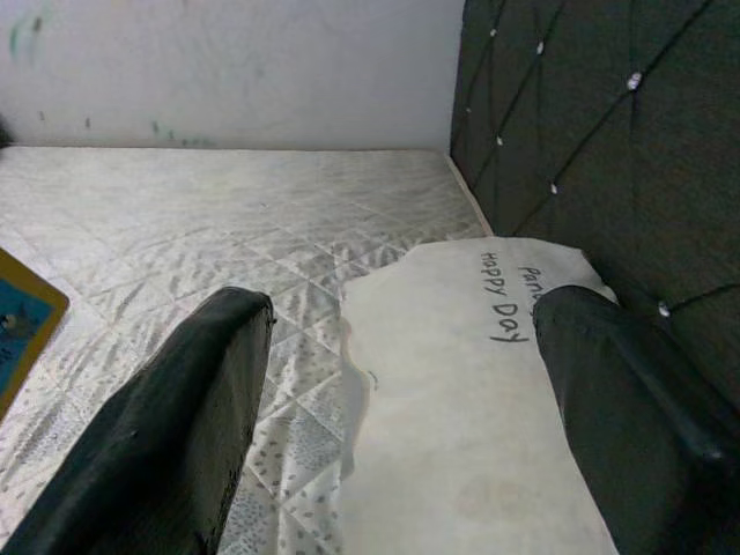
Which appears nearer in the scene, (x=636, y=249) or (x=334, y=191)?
(x=636, y=249)

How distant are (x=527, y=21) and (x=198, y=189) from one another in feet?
2.516

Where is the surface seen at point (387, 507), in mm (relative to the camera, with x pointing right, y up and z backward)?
(13, -174, -347)

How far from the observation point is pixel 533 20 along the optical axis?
2.443 feet

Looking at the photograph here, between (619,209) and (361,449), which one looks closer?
(361,449)

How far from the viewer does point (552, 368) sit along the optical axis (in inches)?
3.93

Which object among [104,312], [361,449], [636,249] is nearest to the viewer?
[361,449]

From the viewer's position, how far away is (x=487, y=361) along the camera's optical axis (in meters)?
0.401

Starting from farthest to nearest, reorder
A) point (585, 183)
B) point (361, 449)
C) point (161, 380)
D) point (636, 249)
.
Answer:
point (585, 183) → point (636, 249) → point (361, 449) → point (161, 380)

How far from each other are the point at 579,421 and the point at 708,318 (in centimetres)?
39.8

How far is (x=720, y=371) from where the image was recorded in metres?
0.386

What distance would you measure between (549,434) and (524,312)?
0.134m

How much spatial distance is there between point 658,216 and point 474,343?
0.227 metres

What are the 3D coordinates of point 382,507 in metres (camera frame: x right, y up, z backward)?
(0.008, -0.175, -0.350)

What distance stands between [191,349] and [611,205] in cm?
56.4

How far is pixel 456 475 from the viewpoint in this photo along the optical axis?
0.334 meters

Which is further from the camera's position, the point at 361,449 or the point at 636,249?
the point at 636,249

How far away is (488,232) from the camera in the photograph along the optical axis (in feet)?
3.059

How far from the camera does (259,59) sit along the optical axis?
1.225m

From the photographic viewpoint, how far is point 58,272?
0.796 metres

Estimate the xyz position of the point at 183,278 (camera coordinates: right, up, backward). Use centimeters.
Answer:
(-31.6, -1.0, -78.9)

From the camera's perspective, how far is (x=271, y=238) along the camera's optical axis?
2.978 ft

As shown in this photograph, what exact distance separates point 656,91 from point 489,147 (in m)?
0.506
